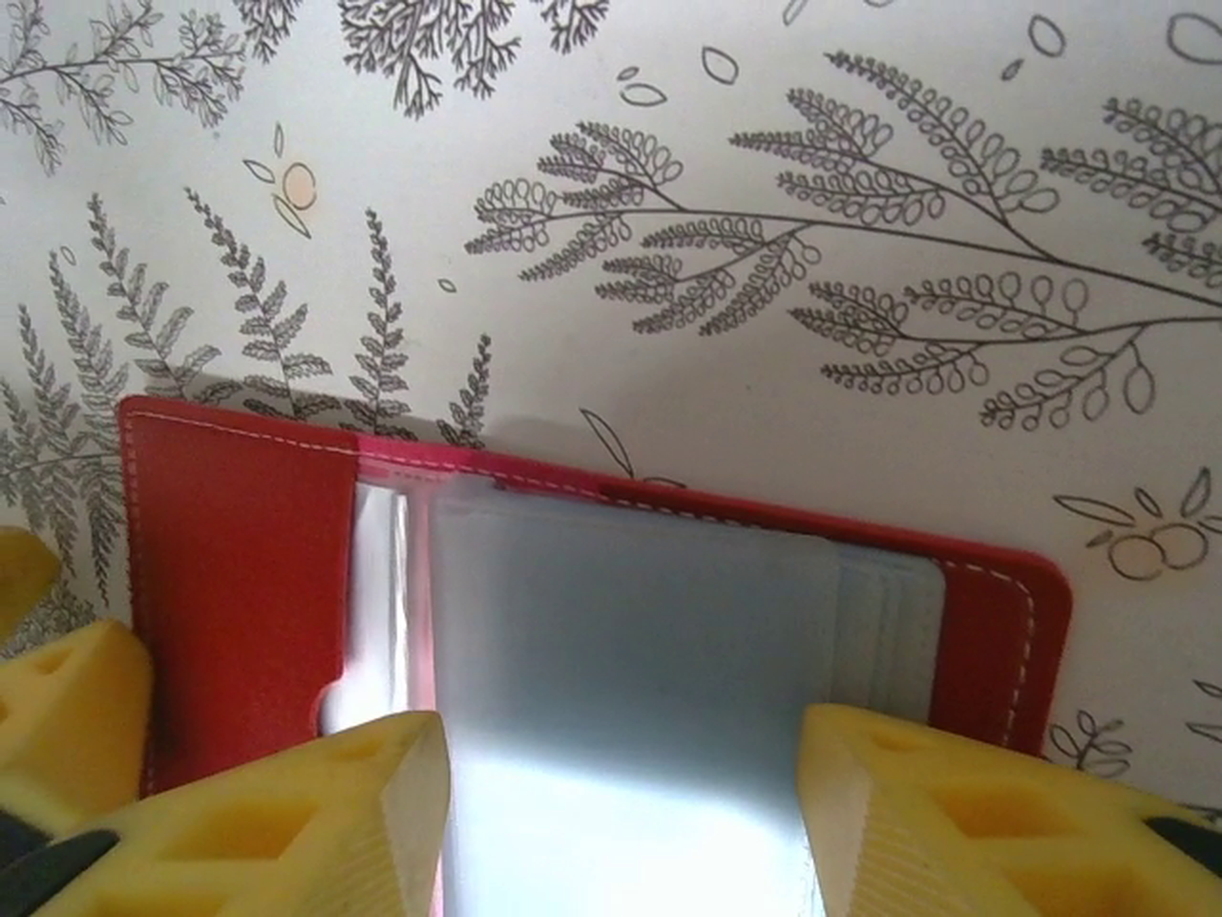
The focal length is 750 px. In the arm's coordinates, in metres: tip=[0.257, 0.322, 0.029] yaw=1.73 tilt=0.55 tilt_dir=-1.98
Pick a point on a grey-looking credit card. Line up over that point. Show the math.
Grey-looking credit card: pixel (631, 650)
Spot straight below the gripper: (647, 719)
Error right in the image ≈ -0.003 m
Error up in the image ≈ 0.010 m
Image right, in the arm's axes = (cos(yaw), sin(yaw)) = (cos(1.73), sin(1.73)) = (-0.159, 0.987)
Image up, in the arm's axes = (-sin(yaw), cos(yaw)) = (-0.987, -0.159)
Move = error right × image right + error up × image up = -0.003 × (-0.159, 0.987) + 0.010 × (-0.987, -0.159) = (-0.009, -0.005) m
Goal = tip + move = (0.257, 0.322) + (-0.009, -0.005) = (0.248, 0.317) m
Length of the move = √((-0.009)² + (-0.005)²) = 0.010 m
Lined up before moving (within 0.02 m)? 0.010 < 0.02, so yes
